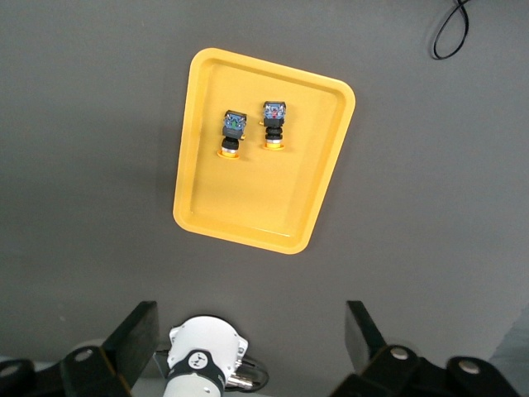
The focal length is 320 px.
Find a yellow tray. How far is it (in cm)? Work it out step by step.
Position in the image: (259, 198)
Opposite edges: (233, 241), (277, 64)
Size in pixels = √((277 − 233)² + (241 − 64)²) = 182 px
Real size ≈ 33.4 cm
Depth = focal length × real size ÷ size in pixels = 320 × 33.4 ÷ 182 = 58.7 cm
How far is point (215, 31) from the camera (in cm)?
50.1
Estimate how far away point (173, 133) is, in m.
0.575
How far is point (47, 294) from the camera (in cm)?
75.9
